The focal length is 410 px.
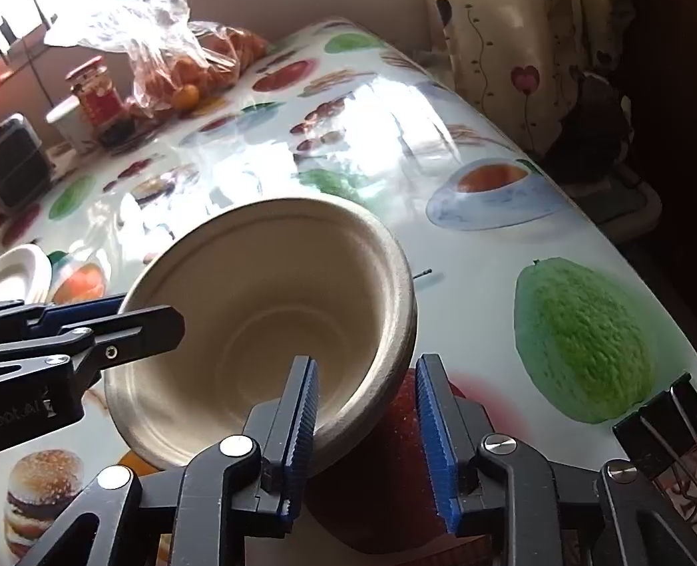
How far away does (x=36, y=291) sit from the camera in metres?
0.284

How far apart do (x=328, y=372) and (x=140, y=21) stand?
62.3cm

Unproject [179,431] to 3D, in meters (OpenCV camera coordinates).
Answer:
(-0.066, 0.059, 0.143)

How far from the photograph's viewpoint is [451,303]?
20.2cm

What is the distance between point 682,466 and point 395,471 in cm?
12.9

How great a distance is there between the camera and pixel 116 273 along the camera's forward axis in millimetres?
302

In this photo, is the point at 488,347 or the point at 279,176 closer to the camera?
the point at 488,347

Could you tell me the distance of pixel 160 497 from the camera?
0.066m

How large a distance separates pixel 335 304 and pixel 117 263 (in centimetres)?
23.6

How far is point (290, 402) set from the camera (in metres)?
0.097

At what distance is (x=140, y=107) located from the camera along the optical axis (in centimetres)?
51.0

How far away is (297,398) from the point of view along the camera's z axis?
9.9cm

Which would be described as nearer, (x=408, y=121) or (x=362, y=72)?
(x=408, y=121)

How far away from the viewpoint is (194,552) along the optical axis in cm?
5.0

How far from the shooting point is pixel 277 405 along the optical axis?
9.6cm

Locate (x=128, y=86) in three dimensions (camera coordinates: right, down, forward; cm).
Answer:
(-37.7, -32.5, 56.1)

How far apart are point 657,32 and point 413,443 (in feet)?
3.080

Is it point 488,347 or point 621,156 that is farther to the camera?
point 621,156

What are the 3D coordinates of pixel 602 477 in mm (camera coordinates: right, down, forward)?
(49, 39, 62)

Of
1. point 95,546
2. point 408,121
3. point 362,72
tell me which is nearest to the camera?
point 95,546

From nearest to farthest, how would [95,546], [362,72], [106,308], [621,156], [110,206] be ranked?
[95,546], [106,308], [110,206], [362,72], [621,156]

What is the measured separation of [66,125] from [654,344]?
2.438 ft

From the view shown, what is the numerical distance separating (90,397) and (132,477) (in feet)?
0.686
